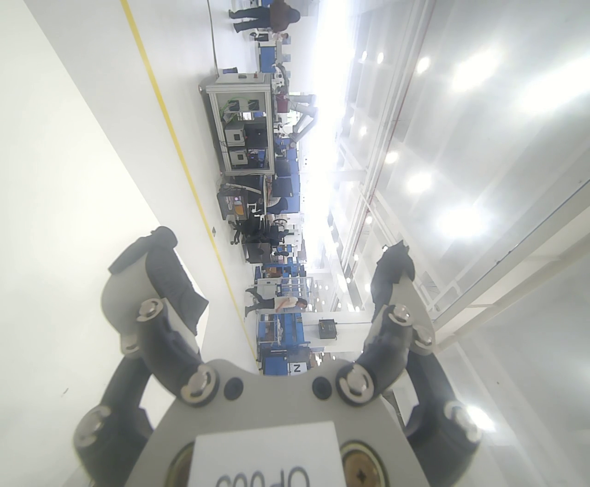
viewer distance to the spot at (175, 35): 6.6 ft
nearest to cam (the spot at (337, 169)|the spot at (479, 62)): the spot at (479, 62)
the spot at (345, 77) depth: 20.1 ft
